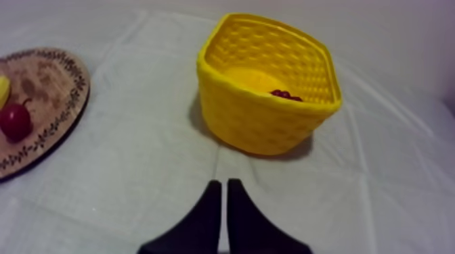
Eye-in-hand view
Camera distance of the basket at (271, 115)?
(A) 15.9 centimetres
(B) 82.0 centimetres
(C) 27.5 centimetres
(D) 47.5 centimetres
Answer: (C) 27.5 centimetres
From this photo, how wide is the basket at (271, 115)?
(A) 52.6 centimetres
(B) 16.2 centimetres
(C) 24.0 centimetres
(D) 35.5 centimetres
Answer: (B) 16.2 centimetres
